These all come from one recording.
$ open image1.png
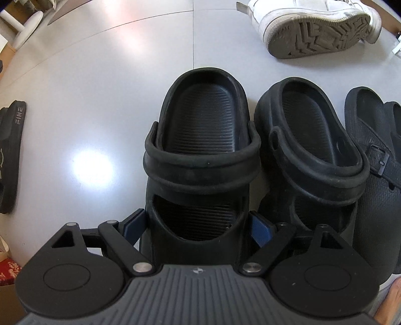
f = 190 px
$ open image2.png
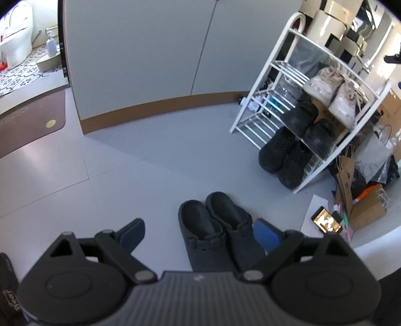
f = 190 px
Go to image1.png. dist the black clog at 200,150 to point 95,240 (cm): 10
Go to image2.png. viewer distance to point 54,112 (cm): 69
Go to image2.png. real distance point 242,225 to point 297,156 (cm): 41
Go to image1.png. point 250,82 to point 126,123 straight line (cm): 19
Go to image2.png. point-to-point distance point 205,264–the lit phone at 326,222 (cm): 57
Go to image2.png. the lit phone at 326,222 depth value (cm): 65
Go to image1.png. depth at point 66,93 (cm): 27
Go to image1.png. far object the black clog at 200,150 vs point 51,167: point 51,167
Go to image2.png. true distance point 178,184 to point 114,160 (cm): 26
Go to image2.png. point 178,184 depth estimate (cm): 65
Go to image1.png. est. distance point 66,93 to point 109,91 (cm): 12
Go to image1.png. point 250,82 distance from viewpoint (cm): 24
